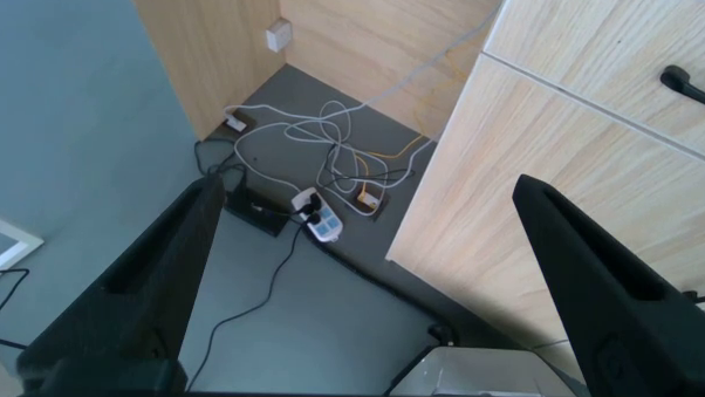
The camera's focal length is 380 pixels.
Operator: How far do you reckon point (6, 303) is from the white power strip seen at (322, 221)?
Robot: roughly 0.788 m
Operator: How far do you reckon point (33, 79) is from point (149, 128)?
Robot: roughly 0.444 m
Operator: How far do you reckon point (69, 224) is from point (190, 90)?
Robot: roughly 0.482 m
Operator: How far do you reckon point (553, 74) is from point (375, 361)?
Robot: roughly 0.755 m
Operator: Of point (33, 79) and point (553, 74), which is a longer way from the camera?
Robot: point (33, 79)
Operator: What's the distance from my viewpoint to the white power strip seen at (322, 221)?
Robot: roughly 1.059 m
